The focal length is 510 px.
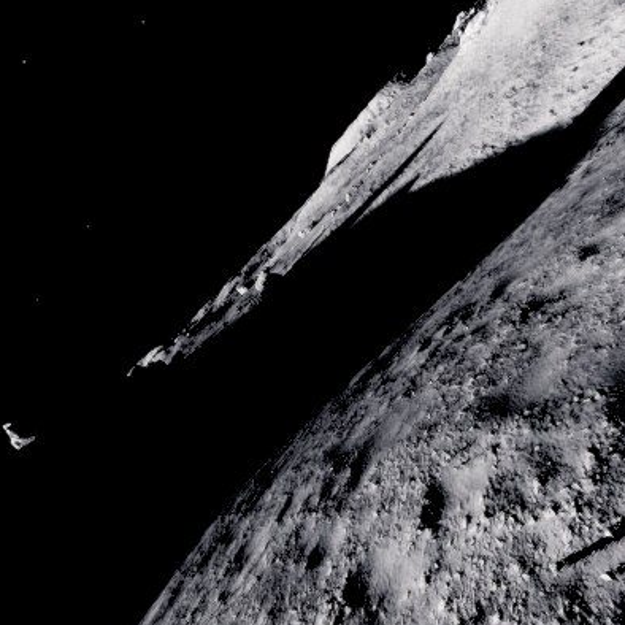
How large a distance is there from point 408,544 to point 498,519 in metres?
1.05

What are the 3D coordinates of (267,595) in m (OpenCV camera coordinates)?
(-0.52, 3.30, 6.07)

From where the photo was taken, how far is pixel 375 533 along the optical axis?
5.09m

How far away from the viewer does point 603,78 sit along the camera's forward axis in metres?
29.1

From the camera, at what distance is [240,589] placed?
691cm

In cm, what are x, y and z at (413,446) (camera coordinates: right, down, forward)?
(116, 151, 585)

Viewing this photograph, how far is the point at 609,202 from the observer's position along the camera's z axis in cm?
812

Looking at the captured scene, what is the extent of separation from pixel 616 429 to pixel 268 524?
6138mm

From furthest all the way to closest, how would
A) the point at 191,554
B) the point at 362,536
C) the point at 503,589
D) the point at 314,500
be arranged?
the point at 191,554 → the point at 314,500 → the point at 362,536 → the point at 503,589

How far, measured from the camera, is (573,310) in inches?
217

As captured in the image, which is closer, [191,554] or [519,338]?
[519,338]

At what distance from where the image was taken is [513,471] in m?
3.93

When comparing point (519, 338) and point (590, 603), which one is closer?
point (590, 603)

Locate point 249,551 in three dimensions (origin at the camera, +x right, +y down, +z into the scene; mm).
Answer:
(-948, 3635, 7918)

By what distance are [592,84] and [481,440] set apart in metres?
33.2

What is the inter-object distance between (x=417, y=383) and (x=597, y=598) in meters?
5.47

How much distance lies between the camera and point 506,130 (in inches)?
1561

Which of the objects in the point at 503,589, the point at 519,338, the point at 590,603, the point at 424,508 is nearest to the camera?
the point at 590,603

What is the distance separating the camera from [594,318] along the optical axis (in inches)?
194

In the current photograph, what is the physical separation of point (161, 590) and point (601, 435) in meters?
10.00

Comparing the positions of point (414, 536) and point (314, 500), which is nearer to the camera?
point (414, 536)

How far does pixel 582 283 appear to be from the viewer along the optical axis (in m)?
5.91

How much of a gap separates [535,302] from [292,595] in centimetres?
466
